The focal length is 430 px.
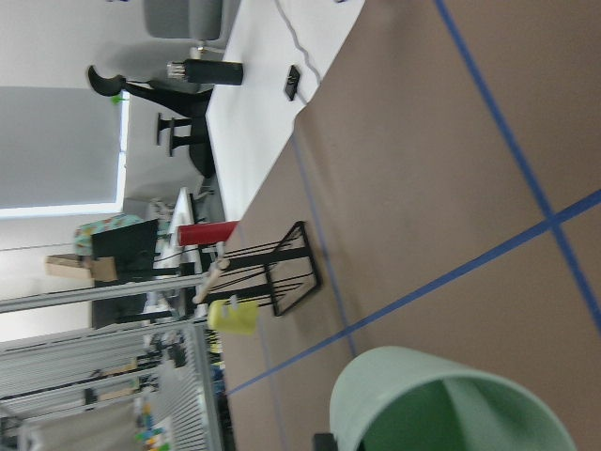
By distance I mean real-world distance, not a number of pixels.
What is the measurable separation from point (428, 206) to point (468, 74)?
0.518ft

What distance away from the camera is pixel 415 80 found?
0.542 meters

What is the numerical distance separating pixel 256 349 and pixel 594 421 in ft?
2.784

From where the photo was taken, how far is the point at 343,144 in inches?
27.50

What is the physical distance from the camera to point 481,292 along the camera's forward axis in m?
0.477

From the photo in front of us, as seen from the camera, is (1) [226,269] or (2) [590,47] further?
(1) [226,269]

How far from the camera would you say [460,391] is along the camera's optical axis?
201 mm

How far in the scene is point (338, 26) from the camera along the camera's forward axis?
86.9 centimetres

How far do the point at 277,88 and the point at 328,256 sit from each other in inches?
22.70

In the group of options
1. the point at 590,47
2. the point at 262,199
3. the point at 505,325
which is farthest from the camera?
the point at 262,199

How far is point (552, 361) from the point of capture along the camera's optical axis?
0.408m

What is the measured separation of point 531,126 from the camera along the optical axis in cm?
40.8

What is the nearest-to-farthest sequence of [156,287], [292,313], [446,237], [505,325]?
[505,325] < [446,237] < [292,313] < [156,287]

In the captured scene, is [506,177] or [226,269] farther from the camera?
[226,269]

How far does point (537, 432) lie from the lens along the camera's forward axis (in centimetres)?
16.4

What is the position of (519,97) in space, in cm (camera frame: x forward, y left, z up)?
(41.8, -21.2, 12.2)

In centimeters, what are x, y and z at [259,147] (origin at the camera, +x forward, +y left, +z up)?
(129.0, 12.2, 22.9)

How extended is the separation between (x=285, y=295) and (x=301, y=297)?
8.8cm

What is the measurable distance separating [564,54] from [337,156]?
1.252 feet

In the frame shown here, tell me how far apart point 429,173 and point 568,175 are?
17.2cm

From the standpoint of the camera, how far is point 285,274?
0.934 metres

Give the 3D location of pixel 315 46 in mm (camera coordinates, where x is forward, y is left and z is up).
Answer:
(961, -32, 393)
